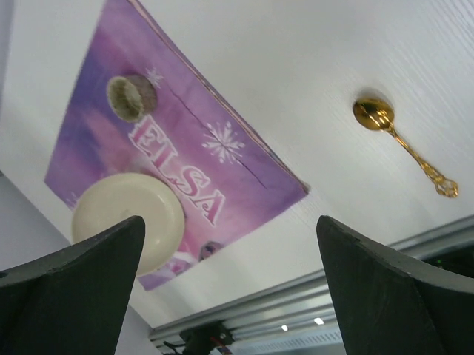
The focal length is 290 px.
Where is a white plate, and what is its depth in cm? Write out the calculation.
Pixel: (121, 196)
Edge pixels: (83, 194), (179, 243)
Span in pixels = sqrt((179 - 83)^2 + (243 - 194)^2) = 108 px
Physical span ≈ 22.2 cm
Distance from the camera = focal length * physical span / span in pixels = 290 * 22.2 / 108 = 59.6 cm
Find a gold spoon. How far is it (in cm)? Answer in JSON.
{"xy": [374, 114], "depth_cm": 31.7}
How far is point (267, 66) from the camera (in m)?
0.364
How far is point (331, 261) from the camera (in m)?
0.129
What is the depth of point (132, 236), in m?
0.132
